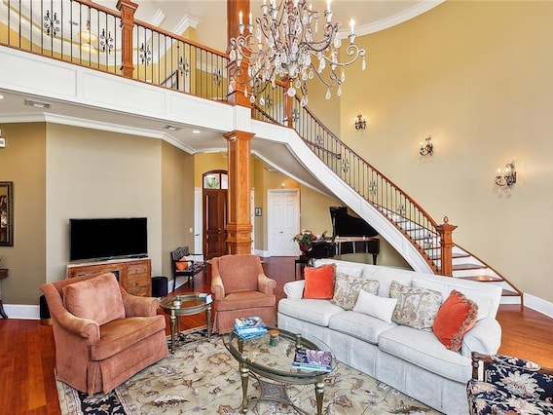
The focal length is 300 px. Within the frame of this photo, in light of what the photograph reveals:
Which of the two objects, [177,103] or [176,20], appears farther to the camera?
[176,20]

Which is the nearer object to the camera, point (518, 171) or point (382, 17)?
point (518, 171)

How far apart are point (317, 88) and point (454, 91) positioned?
3543mm

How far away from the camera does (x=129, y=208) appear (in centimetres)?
523

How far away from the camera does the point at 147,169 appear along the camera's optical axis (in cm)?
542

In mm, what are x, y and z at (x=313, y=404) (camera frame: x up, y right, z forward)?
(-1585, 299, 2459)

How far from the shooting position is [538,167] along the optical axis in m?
4.73

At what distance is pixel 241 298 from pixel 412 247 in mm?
3394

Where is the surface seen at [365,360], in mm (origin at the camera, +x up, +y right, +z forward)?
(-1449, 839, 2901)

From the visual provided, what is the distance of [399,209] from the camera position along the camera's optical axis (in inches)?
271

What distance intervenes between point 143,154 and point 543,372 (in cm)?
564

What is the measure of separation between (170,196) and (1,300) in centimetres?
300

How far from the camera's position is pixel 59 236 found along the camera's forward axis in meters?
4.55

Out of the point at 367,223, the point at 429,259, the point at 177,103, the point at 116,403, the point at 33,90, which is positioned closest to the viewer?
the point at 116,403

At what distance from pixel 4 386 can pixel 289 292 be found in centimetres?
292

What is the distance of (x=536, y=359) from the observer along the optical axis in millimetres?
3250

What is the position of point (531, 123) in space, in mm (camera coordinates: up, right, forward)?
(1317, 3977, 4863)

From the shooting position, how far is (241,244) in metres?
4.91

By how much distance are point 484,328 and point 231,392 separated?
213 cm

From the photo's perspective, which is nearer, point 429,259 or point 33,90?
point 33,90

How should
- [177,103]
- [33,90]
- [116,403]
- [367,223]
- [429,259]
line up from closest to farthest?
[116,403] → [33,90] → [177,103] → [429,259] → [367,223]

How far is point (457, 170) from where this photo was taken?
612 cm

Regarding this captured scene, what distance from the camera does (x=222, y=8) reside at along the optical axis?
657cm
